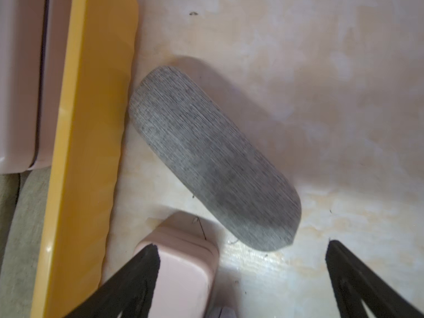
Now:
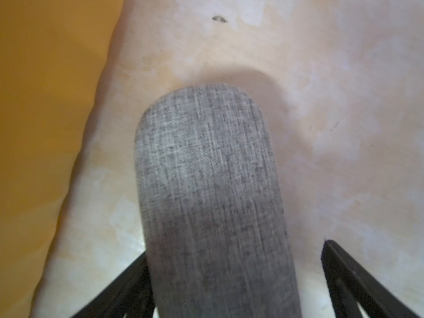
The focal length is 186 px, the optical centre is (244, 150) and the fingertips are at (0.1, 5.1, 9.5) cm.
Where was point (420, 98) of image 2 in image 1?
[328, 31]
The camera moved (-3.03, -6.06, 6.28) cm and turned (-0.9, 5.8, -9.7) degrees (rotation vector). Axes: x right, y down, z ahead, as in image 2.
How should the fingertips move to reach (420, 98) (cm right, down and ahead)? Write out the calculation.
In image 1: (328, 31)
Lens distortion: small
With the camera's turn undone = (328, 31) rotated by (0.9, -5.8, 9.7) degrees = (325, 46)
Disparity in x = 325 - 420 = -95 px
Pixels from centre = 325 - 244 = 81 px
Depth = (focal length * move right - pixels from centre * move ahead) / disparity = (186 * (-3.03) - 81 * 6.28) / (-95) = (-563.58 - 508.68) / (-95) = -1072.26 / (-95) = 11.3 cm
Right of the camera ~ 10.7 cm
Down from the camera ~ -2.9 cm
From the fingertips = (right, down, depth) - fingertips = (10.7, -2.9, 11.3) - (0.1, 5.1, 9.5) = (10.6, -8.0, 1.8) cm
Between the fingers? no
